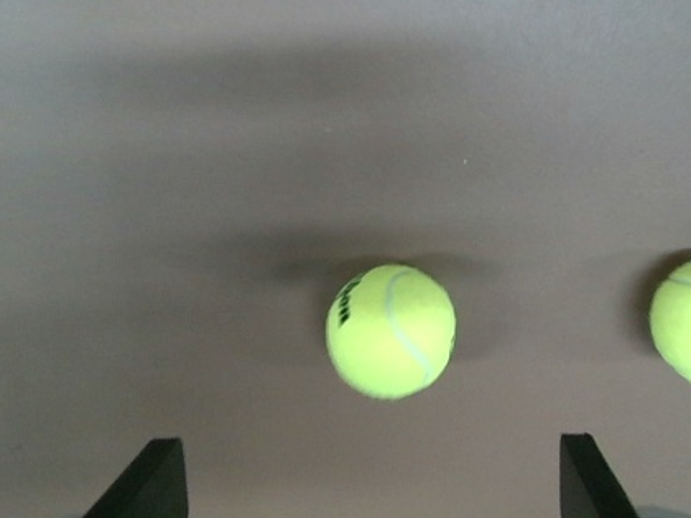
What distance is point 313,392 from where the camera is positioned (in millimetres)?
395

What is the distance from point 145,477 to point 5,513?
383mm

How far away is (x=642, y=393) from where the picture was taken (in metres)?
0.370

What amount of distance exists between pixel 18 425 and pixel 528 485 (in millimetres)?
322

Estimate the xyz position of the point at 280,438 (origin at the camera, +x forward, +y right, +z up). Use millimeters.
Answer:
(409, -39, -110)

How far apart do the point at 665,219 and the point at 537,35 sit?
12.3 cm

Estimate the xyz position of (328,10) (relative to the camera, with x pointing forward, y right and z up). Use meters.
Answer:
(0.314, -0.009, 0.125)

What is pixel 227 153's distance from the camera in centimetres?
34.7

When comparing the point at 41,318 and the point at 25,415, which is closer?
the point at 41,318

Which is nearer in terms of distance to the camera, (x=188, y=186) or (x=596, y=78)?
(x=596, y=78)

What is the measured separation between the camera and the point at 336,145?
0.338m

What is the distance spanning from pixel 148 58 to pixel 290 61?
0.073 metres

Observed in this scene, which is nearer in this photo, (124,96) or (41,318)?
(124,96)

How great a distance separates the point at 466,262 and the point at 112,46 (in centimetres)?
21.8

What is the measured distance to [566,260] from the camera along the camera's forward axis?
346mm

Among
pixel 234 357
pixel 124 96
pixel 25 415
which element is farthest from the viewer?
pixel 25 415

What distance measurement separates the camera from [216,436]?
0.413m

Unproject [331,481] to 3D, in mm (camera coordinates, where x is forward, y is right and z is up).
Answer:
(417, -8, -140)

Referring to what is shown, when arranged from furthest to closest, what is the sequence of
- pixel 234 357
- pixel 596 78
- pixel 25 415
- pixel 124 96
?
pixel 25 415 → pixel 234 357 → pixel 124 96 → pixel 596 78

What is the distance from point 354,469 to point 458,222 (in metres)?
0.175

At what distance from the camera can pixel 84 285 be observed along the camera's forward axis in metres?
0.386

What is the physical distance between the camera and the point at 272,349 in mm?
387

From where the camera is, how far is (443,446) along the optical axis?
1.306ft
